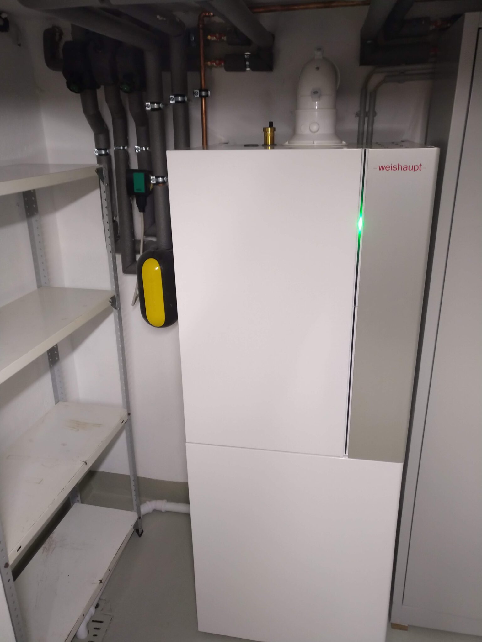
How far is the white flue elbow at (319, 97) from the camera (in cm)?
116.6
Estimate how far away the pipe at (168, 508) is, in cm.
191.5
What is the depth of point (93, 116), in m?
1.44
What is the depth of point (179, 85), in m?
1.39
